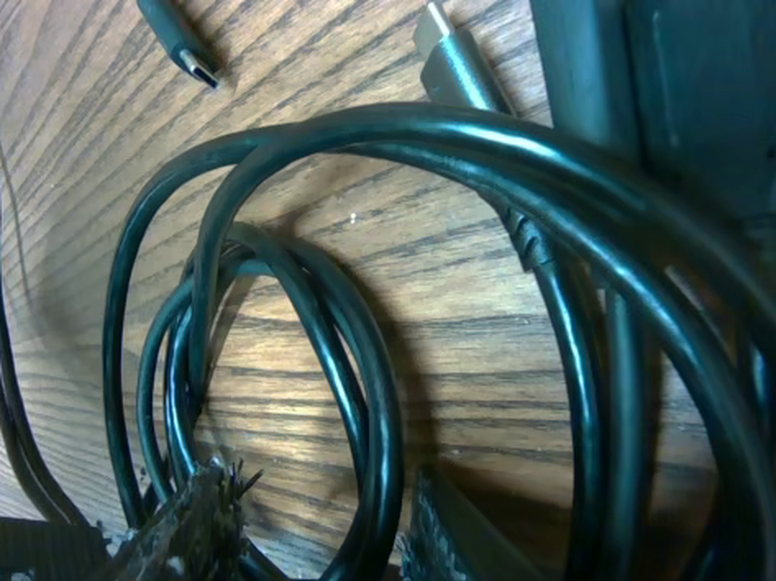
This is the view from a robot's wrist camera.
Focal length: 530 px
[request] is the silver connector near (432, 32) left of the jaws
[reply] Nope
[request] How much approach distance remains between the fingertips and the silver connector near (432, 32)? (Unit: metres) Digits only.
[reply] 0.025
[request] Compute the up-down displacement of the silver connector near (432, 32) from the gripper's pointing axis in the tool frame. (Unit: metres) Digits only. Count down as positive.
[reply] -0.074
